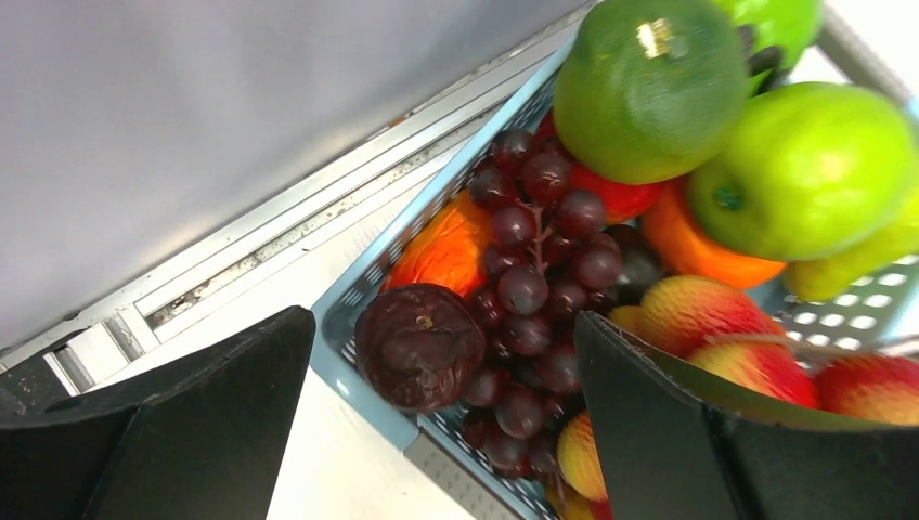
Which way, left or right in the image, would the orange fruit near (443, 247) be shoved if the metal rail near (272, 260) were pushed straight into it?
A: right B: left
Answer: A
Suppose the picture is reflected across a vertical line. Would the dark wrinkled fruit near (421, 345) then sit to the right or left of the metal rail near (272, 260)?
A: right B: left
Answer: B
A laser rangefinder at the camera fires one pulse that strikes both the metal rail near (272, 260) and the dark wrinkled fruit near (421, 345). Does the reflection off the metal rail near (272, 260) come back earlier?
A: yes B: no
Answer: B
